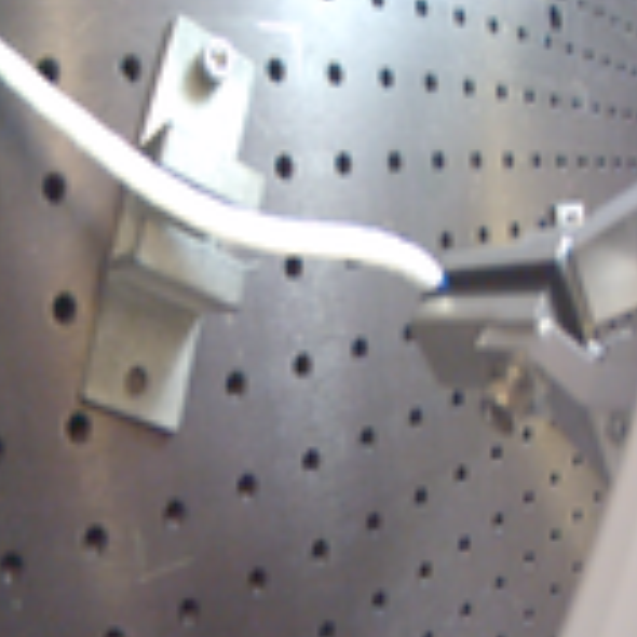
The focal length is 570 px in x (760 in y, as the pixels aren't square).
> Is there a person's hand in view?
No, there isn't.
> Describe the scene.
A white cable runs across a metal surface covered in rows of small dark holes. It passes over a pale metal bracket on the left and reaches a grey metal piece on the right. The view is close up and slightly blurry.
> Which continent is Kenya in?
Africa
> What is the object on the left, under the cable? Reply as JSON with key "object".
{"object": "pale metal bracket"}
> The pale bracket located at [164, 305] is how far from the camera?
~157 millimeters
